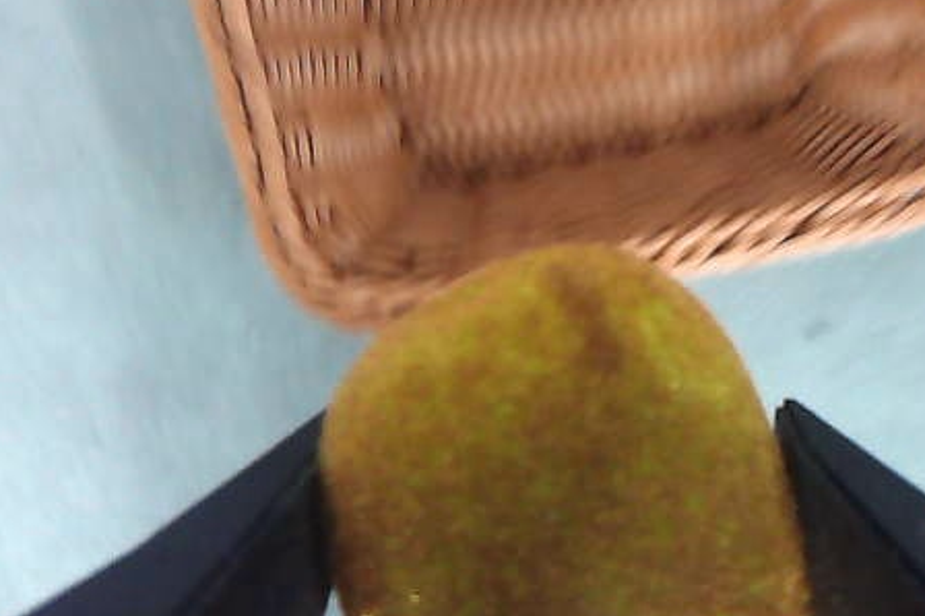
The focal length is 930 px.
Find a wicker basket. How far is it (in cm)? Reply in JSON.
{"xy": [572, 21], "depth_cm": 29.2}
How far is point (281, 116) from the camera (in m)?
0.243
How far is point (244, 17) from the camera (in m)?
0.239
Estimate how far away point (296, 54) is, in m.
0.256
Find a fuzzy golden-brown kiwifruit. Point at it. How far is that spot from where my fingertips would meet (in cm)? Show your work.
Where the fingertips would meet: pixel (574, 431), depth ~ 12.3 cm
Fuzzy golden-brown kiwifruit: pixel (564, 484), depth ~ 9.9 cm
Forward = object depth - fingertip depth = 9.9 - 12.3 = -2.4 cm
Right of the fingertips ~ -0.1 cm
Down from the fingertips ~ 0.0 cm
Total distance = sqrt(forward**2 + right**2 + down**2) = sqrt((-2.4)**2 + (-0.1)**2 + 0.0**2) = 2.4 cm
